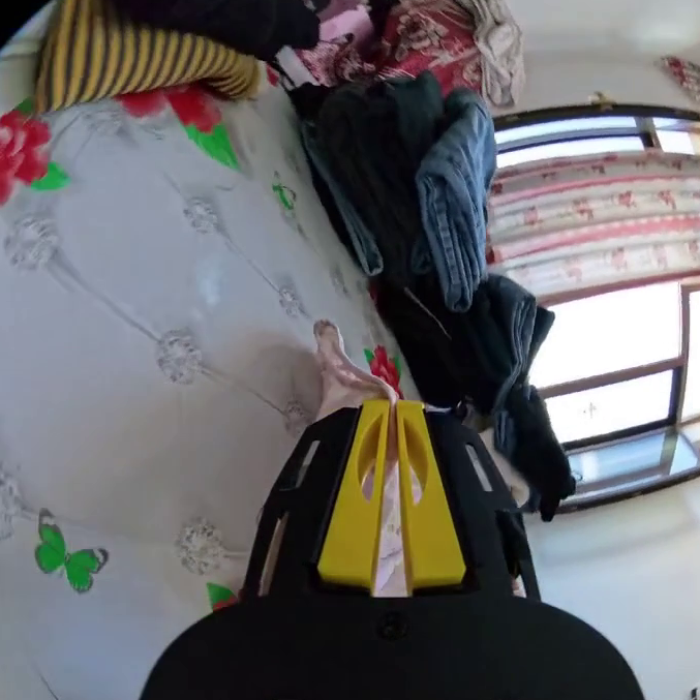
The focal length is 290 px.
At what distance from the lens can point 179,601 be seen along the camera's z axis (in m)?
0.109

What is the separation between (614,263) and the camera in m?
1.314

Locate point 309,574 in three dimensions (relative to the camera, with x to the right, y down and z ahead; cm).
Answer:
(-1.2, 5.1, 5.5)

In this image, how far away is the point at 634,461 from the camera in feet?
5.146

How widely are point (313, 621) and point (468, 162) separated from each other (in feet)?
1.572

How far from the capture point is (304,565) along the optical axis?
5.7cm

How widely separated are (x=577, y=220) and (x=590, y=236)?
129 millimetres

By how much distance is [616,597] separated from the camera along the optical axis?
2.981 feet

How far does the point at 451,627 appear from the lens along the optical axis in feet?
0.115

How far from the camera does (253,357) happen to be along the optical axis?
9.80 inches

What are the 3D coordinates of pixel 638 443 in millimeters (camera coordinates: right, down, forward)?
(2543, 719, 1646)

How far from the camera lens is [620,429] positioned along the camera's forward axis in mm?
1797

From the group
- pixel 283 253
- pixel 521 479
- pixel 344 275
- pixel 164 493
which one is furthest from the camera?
pixel 521 479

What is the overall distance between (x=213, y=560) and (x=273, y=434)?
113mm

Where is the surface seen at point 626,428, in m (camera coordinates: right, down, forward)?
(2.450, 0.602, 1.760)

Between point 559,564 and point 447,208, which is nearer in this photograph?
point 447,208

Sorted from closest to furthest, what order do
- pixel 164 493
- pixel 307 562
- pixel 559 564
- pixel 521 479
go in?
pixel 307 562, pixel 164 493, pixel 521 479, pixel 559 564

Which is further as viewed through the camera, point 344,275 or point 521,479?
point 521,479

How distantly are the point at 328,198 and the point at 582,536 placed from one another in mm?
2742

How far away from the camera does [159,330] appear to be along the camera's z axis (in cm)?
17.4

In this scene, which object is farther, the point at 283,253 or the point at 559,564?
the point at 559,564

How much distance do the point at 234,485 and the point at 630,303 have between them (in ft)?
8.338

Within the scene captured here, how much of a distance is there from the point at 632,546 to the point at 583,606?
2.103 feet
